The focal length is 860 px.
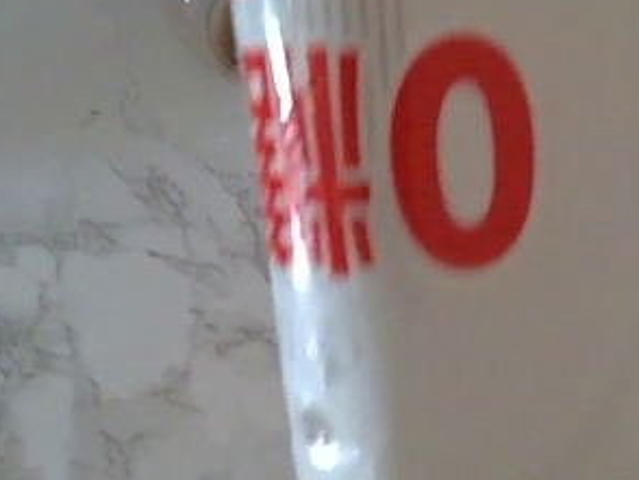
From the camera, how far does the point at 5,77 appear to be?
1.149 feet

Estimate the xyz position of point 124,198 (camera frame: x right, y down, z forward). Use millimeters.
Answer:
(-68, -15, 317)

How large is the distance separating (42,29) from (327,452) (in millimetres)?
343

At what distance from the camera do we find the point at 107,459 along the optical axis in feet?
0.874

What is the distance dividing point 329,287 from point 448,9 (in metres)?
0.017

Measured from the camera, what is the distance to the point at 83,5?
0.370 metres

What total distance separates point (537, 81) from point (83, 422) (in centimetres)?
24.8

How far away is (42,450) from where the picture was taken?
10.59 inches

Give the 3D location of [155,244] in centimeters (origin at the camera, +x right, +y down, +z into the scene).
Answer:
(-5.6, 0.2, 30.6)

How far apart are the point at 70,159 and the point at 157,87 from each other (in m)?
0.044

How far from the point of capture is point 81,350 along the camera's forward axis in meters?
0.286

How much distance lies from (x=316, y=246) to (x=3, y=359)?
0.258 metres

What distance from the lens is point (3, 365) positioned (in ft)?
0.934

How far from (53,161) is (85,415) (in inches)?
3.99

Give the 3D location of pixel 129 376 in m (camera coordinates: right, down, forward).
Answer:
(-0.059, 0.044, 0.280)

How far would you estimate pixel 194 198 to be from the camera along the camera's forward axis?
31.6cm

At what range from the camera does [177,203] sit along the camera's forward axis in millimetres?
315

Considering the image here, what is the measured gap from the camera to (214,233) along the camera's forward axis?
308 mm
